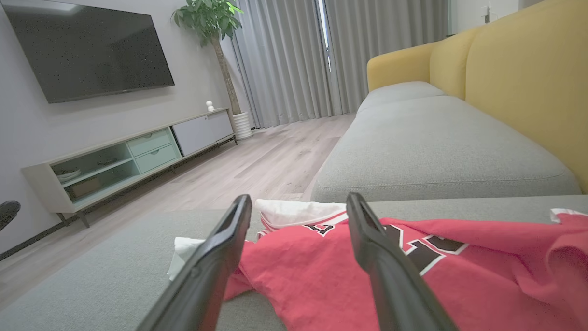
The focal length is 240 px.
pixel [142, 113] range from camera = 2.4 meters
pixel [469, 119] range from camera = 0.8 meters
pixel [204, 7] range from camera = 2.9 meters
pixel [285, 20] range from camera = 3.5 meters
